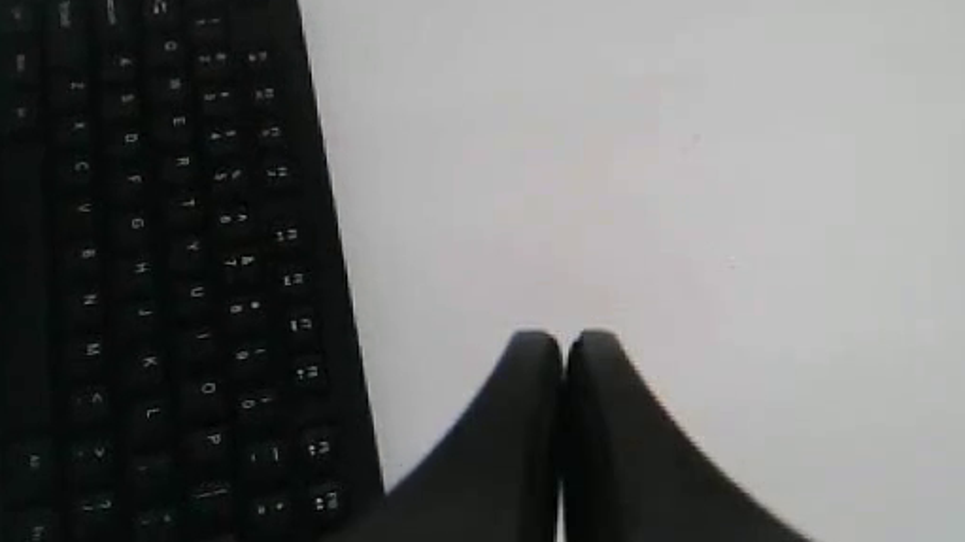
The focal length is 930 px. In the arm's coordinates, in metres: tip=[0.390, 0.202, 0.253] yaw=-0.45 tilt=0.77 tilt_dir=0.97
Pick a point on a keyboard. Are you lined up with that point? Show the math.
Keyboard: pixel (161, 427)
Where the gripper would land if lowered vertically: (437, 537)
Offset right in the picture ≈ -0.102 m
Offset up in the picture ≈ 0.034 m
Picture right, in the arm's axes = (cos(yaw), sin(yaw)) = (cos(-0.45), sin(-0.45)) = (0.900, -0.435)
Picture up, in the arm's axes = (-sin(yaw), cos(yaw)) = (0.435, 0.900)
Move = offset right × picture right + offset up × picture up = -0.102 × (0.900, -0.435) + 0.034 × (0.435, 0.900) = (-0.077, 0.075) m
New position = tip + move = (0.390, 0.202) + (-0.077, 0.075) = (0.313, 0.277) m
Distance to move = √((-0.077)² + 0.075²) = 0.107 m
Lined up (within 0.02 m)? 0.107 ≥ 0.02, so no
